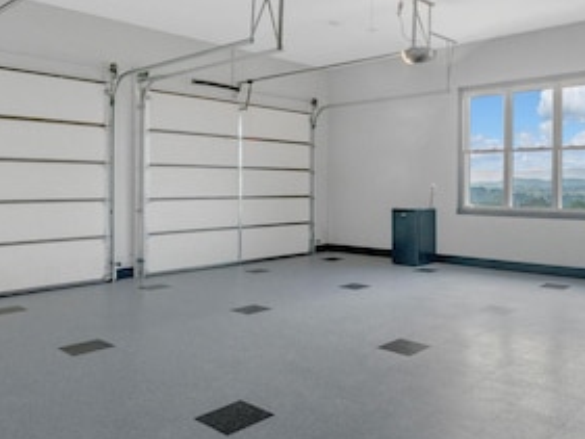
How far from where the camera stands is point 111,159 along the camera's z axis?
6.25 meters

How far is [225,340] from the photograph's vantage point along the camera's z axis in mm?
3805

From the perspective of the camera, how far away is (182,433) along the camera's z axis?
2.41m

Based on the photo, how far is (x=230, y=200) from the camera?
291 inches

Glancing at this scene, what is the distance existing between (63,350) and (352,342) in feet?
6.21

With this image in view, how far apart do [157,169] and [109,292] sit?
166cm

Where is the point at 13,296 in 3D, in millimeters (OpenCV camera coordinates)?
(-2674, 716, 5651)

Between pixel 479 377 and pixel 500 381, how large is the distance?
12 centimetres

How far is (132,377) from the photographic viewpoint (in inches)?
123

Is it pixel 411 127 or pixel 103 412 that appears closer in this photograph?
pixel 103 412

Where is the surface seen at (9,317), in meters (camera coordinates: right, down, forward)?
(-2.27, 0.77, 4.75)

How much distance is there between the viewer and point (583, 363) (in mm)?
2992

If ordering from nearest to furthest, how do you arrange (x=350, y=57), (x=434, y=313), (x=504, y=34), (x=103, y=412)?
(x=103, y=412)
(x=434, y=313)
(x=504, y=34)
(x=350, y=57)

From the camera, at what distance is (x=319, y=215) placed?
857cm

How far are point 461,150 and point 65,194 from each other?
4814 mm

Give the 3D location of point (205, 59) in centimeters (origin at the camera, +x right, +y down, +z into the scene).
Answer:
(-112, -218, 707)

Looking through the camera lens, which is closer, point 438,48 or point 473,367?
point 473,367

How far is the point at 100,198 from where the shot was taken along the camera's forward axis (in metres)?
6.23

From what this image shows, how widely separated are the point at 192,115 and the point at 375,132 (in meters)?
2.75

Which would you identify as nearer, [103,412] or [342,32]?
[103,412]

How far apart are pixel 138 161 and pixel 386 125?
3.54 metres

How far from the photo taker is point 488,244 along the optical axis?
655 cm

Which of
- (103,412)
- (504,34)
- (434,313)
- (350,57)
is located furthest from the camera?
(350,57)
